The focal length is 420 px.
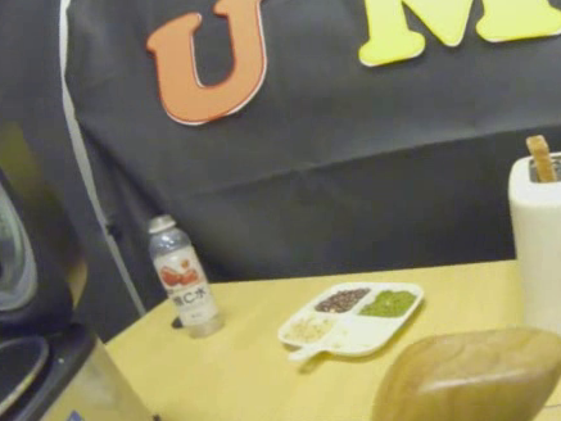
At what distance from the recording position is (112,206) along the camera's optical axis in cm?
96.3

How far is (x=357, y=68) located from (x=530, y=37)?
30.2cm

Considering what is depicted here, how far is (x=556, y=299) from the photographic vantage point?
283mm

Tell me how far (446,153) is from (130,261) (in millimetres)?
730

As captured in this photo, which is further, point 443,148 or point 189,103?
point 189,103

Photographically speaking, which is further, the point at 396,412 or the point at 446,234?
the point at 446,234

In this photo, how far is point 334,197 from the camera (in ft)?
2.44

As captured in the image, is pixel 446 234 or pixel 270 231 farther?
pixel 270 231

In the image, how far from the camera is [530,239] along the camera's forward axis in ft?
0.96

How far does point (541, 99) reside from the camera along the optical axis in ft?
1.76

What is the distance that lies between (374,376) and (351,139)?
0.48m

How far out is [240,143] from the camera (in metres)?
0.81

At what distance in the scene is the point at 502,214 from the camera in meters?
0.60

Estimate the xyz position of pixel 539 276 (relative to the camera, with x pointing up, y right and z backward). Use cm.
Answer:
(-6.0, 21.2, -29.1)

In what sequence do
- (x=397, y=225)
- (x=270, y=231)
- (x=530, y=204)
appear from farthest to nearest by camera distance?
(x=270, y=231) → (x=397, y=225) → (x=530, y=204)

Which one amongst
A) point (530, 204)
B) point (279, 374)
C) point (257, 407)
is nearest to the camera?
point (530, 204)

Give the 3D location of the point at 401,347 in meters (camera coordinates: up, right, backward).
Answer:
(-0.160, 0.120, -0.395)

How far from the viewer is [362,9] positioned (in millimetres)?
675

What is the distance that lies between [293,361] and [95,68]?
38.48 inches

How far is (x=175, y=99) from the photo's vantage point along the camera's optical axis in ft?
2.81

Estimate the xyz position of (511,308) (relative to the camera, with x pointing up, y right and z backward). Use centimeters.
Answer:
(-12.1, 24.9, -39.1)

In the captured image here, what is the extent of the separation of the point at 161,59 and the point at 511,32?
71.2 cm

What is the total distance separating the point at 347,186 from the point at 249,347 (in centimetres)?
36.6
